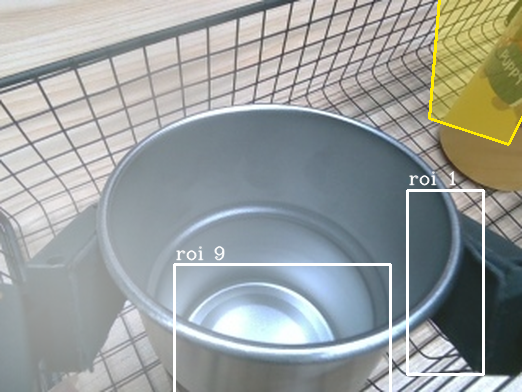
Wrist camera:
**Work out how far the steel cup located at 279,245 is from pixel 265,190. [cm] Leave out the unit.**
2.3

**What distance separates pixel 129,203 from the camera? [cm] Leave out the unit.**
7.9

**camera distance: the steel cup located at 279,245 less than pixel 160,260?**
nope

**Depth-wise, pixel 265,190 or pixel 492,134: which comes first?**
pixel 265,190

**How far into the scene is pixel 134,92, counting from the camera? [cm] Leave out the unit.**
20.3

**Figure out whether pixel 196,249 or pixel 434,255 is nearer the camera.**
pixel 434,255

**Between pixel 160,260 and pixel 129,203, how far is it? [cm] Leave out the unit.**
2.4

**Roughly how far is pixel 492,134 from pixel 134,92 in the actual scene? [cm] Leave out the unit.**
18.8

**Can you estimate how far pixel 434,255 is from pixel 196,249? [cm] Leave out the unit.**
6.8

